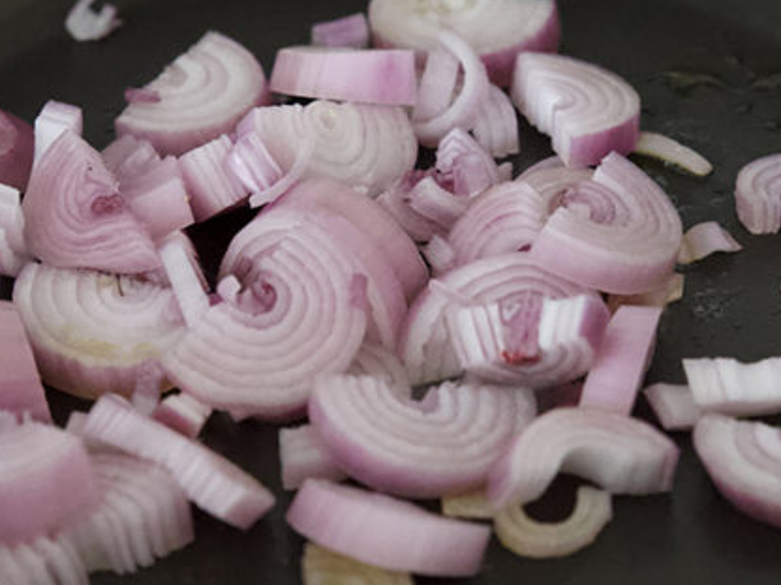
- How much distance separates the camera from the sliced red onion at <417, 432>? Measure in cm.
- Depth: 45.1 cm.
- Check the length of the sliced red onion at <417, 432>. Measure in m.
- I'd say 0.034 m.
